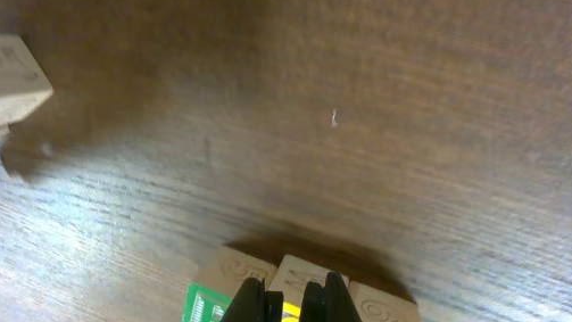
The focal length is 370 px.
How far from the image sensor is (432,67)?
13.0 centimetres

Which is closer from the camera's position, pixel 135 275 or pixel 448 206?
pixel 448 206

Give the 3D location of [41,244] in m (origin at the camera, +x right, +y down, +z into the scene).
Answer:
(-0.140, 0.048, 0.202)

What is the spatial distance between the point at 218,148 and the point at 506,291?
0.420ft

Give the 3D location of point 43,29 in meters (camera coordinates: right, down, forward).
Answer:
(-0.111, -0.060, 0.162)

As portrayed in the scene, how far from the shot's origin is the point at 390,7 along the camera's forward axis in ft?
0.420

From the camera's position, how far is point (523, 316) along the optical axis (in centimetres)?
14.7

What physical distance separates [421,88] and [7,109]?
6.85 inches

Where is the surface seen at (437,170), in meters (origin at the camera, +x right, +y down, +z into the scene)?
(0.056, 0.003, 0.139)

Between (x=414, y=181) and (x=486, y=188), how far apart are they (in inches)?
0.97

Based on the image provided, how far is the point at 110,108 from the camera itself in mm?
166

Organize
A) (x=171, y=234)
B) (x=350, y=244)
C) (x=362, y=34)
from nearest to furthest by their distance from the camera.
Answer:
(x=362, y=34) < (x=350, y=244) < (x=171, y=234)

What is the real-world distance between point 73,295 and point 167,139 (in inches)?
4.82

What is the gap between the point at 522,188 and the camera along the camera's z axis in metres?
0.134

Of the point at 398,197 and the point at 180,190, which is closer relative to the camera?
the point at 398,197

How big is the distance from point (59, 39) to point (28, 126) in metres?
0.051

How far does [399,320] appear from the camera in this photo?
0.468 feet

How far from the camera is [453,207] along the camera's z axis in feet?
0.465

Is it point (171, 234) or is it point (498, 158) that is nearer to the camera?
point (498, 158)

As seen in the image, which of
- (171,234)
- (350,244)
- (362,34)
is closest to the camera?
(362,34)

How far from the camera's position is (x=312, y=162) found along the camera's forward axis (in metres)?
0.150

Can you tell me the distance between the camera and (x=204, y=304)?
0.146 meters

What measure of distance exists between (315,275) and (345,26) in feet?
0.324
